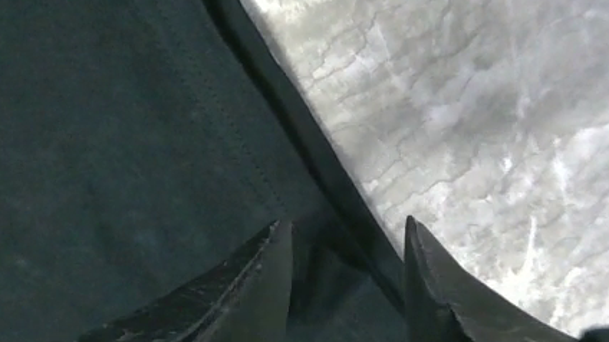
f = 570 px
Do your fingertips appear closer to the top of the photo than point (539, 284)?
yes
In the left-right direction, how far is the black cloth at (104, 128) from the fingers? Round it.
left 7 centimetres
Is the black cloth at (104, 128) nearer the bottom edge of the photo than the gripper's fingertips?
no
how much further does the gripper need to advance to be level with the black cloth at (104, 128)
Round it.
3 centimetres
